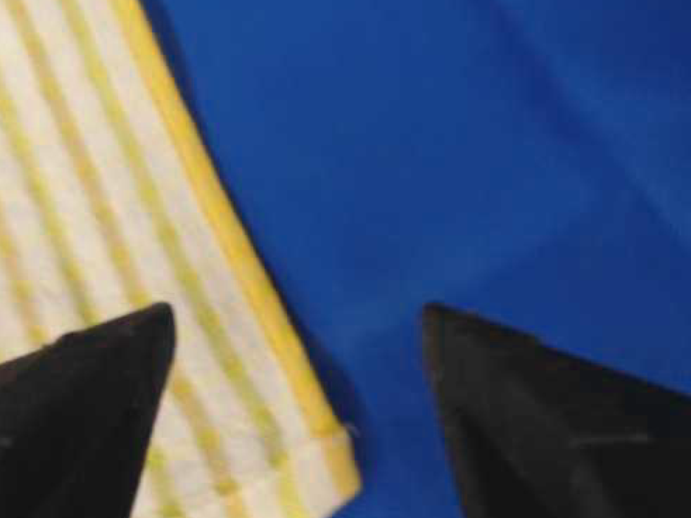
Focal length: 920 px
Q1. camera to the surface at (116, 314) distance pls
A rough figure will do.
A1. roughly 23 centimeters

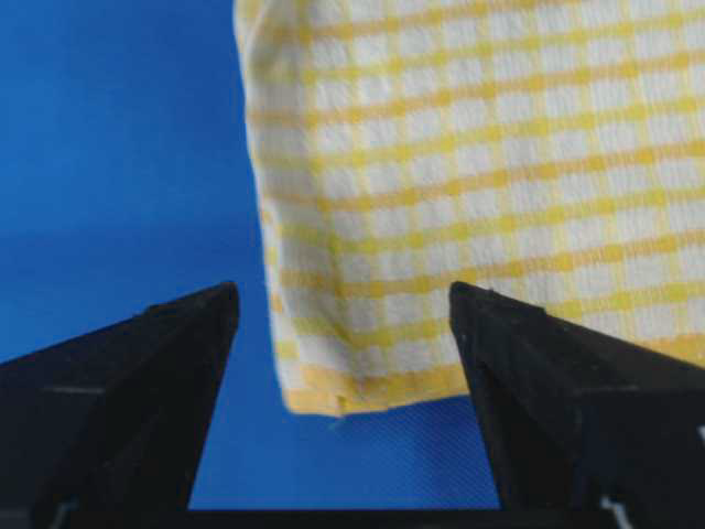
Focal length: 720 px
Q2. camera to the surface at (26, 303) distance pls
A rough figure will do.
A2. roughly 23 centimeters

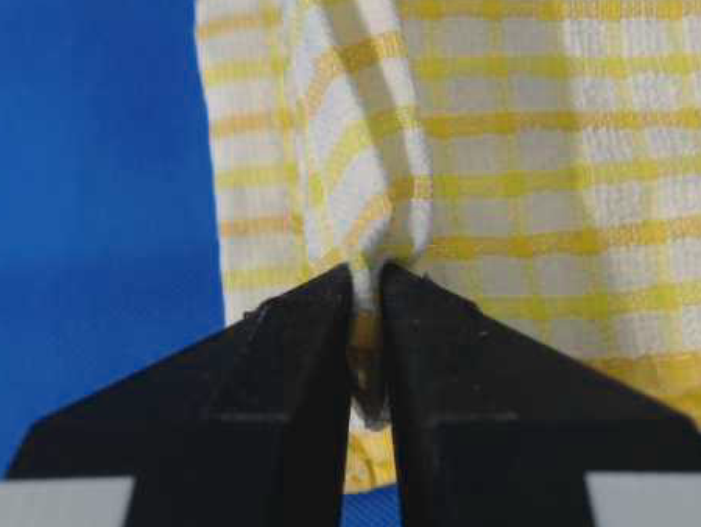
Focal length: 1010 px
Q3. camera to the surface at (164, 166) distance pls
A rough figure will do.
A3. roughly 25 centimeters

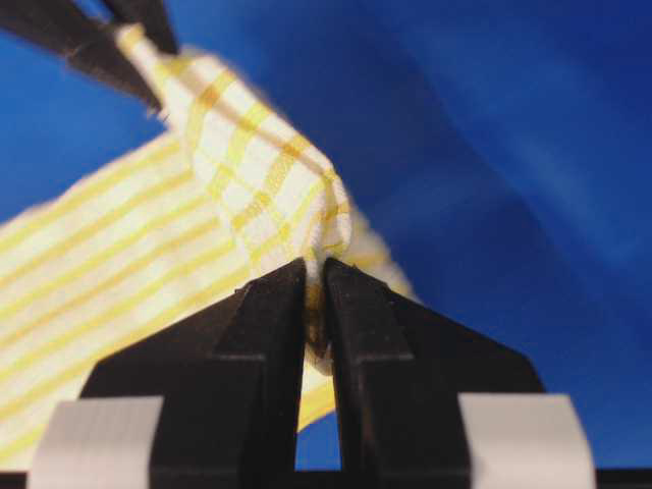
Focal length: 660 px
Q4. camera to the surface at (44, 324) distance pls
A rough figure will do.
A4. roughly 26 centimeters

